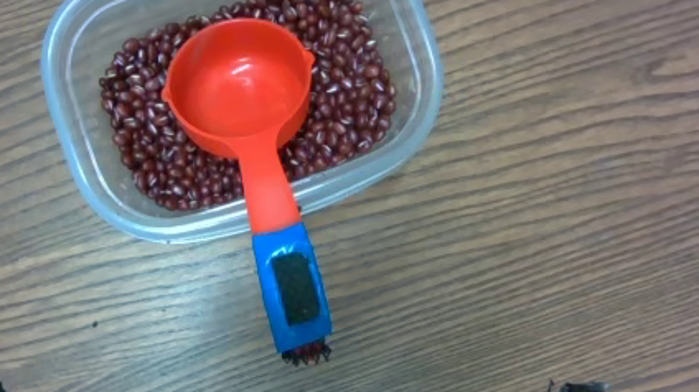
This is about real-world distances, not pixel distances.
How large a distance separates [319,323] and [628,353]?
7.97 inches

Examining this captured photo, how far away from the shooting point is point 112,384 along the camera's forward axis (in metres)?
0.27

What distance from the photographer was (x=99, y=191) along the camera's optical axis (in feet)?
0.68

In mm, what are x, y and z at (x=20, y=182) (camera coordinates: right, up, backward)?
(-177, 8, -268)

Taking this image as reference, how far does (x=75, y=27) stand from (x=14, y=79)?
0.301ft

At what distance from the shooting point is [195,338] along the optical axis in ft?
0.91

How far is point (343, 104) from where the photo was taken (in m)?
0.26

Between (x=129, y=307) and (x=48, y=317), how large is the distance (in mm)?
44

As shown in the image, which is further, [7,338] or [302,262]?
[7,338]

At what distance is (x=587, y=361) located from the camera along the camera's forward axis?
30.5 cm

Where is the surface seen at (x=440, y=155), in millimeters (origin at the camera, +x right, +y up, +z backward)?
(48, 21, -301)

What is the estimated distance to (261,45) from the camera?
0.822 ft

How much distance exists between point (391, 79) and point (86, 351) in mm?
211

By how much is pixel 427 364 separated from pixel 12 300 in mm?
227

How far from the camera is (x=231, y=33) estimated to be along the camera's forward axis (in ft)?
0.81

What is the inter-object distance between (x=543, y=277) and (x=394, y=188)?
94mm

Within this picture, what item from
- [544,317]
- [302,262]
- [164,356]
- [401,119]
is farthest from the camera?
[544,317]

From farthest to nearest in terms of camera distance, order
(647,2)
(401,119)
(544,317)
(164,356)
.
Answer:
(647,2) > (544,317) > (164,356) > (401,119)

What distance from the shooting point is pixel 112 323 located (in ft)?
0.89

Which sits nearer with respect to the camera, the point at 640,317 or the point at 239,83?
the point at 239,83

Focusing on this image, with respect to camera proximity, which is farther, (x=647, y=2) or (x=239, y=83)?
(x=647, y=2)

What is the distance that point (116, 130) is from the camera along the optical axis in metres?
0.25

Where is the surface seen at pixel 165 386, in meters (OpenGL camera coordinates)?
(-0.098, -0.102, -0.272)
